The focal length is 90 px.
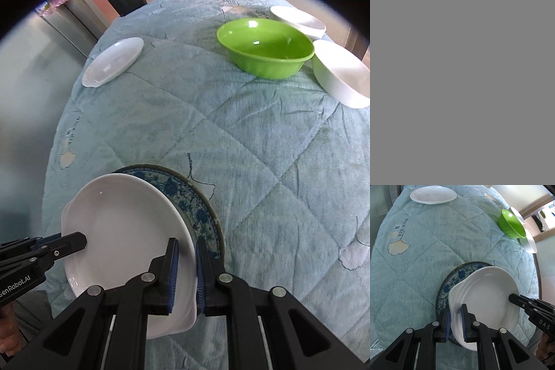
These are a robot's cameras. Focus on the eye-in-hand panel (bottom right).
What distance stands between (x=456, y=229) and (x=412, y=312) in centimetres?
20.0

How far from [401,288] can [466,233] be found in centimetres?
18.3

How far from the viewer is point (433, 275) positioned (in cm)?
15.2

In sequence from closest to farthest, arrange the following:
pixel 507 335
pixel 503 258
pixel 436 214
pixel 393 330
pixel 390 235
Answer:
pixel 507 335
pixel 393 330
pixel 390 235
pixel 436 214
pixel 503 258

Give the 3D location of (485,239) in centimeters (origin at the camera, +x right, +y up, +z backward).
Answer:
(6.2, 10.0, -21.2)

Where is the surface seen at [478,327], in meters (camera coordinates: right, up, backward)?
(0.015, -0.043, -0.067)

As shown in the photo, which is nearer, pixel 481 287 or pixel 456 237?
pixel 481 287

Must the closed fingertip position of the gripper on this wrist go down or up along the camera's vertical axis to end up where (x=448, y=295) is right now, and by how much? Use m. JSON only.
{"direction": "up", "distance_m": 0.021}

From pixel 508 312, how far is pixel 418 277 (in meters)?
0.185

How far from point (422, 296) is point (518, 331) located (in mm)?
326

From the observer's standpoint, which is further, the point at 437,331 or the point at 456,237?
the point at 456,237

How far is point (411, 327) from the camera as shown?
120 millimetres

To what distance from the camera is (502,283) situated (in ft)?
0.482

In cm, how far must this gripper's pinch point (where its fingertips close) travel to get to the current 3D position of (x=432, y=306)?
4.7

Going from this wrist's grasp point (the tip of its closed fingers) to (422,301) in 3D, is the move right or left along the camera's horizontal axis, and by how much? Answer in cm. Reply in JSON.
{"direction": "left", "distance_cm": 6.1}

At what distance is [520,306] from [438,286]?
16.0 centimetres

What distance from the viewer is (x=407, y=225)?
0.143m

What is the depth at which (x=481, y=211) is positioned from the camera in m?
0.235

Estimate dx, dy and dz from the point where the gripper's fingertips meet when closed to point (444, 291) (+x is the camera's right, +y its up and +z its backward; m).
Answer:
(-0.023, 0.020, -0.018)

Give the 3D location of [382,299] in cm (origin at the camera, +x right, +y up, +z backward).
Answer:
(-14.7, -3.8, -10.7)

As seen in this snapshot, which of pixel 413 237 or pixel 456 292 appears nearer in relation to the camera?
pixel 456 292

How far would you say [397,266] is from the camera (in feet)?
0.420

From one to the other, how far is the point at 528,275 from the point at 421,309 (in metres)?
0.366

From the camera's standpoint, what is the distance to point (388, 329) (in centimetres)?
9.9

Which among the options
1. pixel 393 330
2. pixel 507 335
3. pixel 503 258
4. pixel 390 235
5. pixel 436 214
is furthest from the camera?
pixel 503 258

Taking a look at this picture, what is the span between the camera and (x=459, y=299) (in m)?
0.113

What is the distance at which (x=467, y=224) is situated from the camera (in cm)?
20.0
